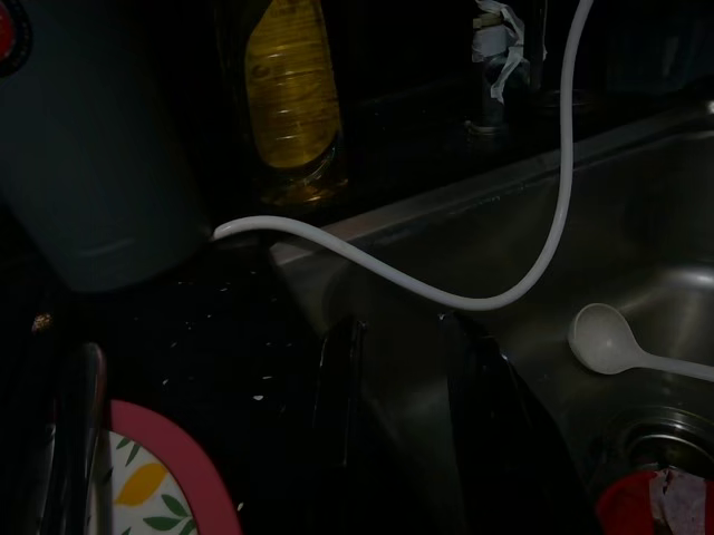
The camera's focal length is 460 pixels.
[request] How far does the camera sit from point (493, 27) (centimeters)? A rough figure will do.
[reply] The distance between the lens and point (493, 27) is 37 centimeters.
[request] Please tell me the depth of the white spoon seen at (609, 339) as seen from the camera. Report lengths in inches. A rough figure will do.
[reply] The distance between the lens and the white spoon seen at (609, 339) is 17 inches.
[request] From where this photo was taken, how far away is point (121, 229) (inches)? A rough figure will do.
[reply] Point (121, 229) is at a depth of 10 inches.
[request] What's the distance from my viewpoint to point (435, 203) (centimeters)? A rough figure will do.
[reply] From where the picture was taken, point (435, 203) is about 37 centimeters away.
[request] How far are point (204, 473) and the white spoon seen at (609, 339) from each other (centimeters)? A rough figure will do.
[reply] distance from point (204, 473) to the white spoon seen at (609, 339) is roughly 41 centimeters
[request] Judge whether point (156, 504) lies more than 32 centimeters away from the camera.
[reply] no
